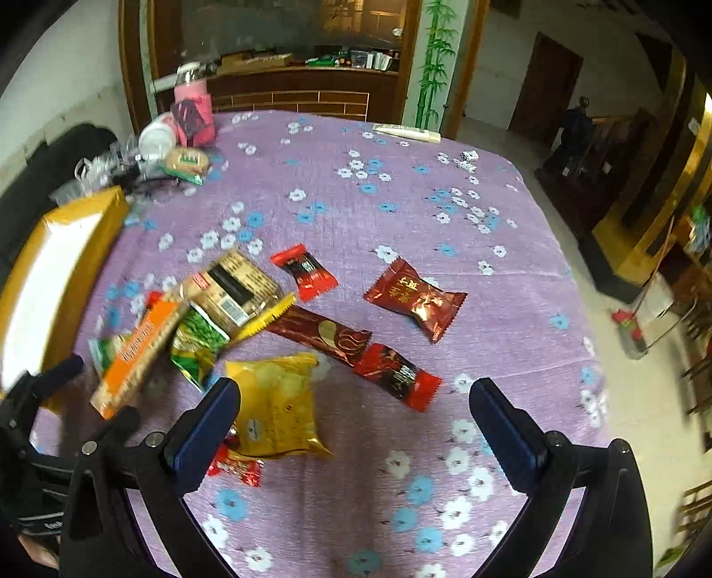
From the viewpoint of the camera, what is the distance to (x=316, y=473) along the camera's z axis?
15.9cm

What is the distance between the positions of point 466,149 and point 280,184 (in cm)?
41.6

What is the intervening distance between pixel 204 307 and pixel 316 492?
6.76 inches

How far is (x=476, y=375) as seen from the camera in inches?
8.34

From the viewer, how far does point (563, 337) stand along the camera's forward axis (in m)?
0.236

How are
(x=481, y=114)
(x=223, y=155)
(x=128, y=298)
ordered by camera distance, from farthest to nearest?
1. (x=481, y=114)
2. (x=223, y=155)
3. (x=128, y=298)

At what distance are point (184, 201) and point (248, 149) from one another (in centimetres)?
16.6

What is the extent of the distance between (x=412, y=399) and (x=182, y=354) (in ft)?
0.568

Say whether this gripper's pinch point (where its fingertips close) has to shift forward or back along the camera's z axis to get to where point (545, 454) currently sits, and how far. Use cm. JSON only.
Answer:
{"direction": "back", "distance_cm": 7.4}

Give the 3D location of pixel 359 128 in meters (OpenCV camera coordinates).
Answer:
(0.009, -0.355, 0.485)

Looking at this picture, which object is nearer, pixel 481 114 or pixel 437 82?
pixel 437 82

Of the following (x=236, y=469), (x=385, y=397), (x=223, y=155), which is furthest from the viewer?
(x=223, y=155)

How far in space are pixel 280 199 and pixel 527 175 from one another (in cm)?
305.7

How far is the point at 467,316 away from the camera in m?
0.248

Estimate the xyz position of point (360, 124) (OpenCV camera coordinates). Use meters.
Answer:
(0.011, -0.373, 0.496)

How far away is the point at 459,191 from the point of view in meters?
0.380

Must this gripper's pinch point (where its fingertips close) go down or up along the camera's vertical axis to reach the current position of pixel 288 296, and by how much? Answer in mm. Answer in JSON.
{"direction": "up", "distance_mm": 40}

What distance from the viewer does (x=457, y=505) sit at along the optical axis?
147 mm

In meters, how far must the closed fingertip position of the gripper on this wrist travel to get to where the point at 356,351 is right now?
0.079

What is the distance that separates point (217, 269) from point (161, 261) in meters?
0.093

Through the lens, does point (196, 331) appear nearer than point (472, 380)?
Yes

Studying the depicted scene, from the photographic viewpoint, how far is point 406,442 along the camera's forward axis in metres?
0.177

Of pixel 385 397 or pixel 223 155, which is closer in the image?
pixel 385 397

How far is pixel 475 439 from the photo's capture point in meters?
0.178

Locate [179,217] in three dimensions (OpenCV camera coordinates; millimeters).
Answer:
(-235, -111, 298)

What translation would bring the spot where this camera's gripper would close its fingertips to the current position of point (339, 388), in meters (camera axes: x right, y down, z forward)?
(-0.013, 0.031, 0.070)

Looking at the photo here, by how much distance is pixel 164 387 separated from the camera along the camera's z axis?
0.178 m
